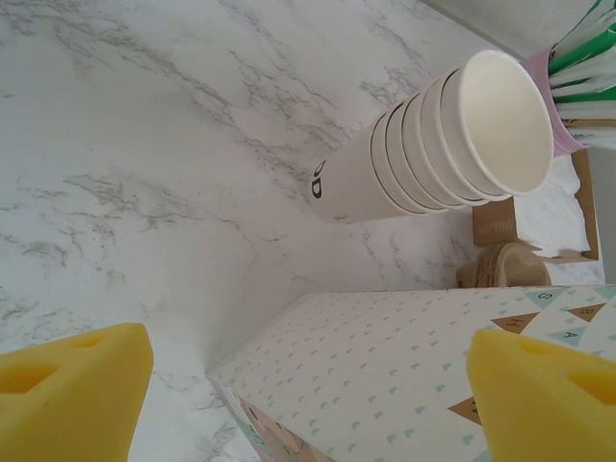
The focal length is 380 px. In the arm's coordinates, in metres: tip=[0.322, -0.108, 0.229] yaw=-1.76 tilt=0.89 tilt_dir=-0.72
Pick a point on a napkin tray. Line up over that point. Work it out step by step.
Napkin tray: pixel (496, 226)
Spot straight below the gripper: (156, 325)
Error right in the image ≈ 0.379 m
Error up in the image ≈ 0.118 m
Image right, in the arm's axes = (cos(yaw), sin(yaw)) = (cos(-1.76), sin(-1.76)) = (-0.188, -0.982)
Image up, in the arm's axes = (-sin(yaw), cos(yaw)) = (0.982, -0.188)
Move = error right * image right + error up * image up = 0.379 * (-0.188, -0.982) + 0.118 * (0.982, -0.188) = (0.045, -0.394) m
New position = tip + move = (0.322, -0.108) + (0.045, -0.394) = (0.367, -0.502) m
Distance to move = sqrt(0.045^2 + (-0.394)^2) = 0.397 m
Lined up before moving (within 0.02 m)? 0.397 >= 0.02, so no
